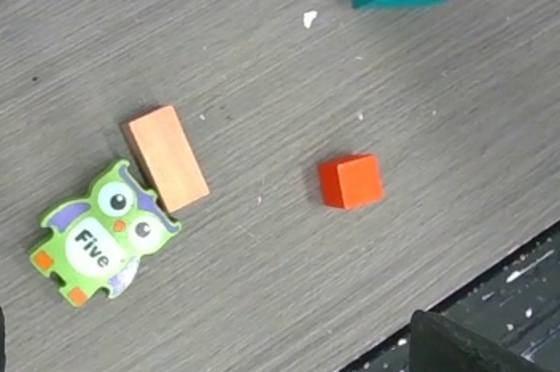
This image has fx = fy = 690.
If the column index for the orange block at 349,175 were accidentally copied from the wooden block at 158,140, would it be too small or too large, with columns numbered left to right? too small
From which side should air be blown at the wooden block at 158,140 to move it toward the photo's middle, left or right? left
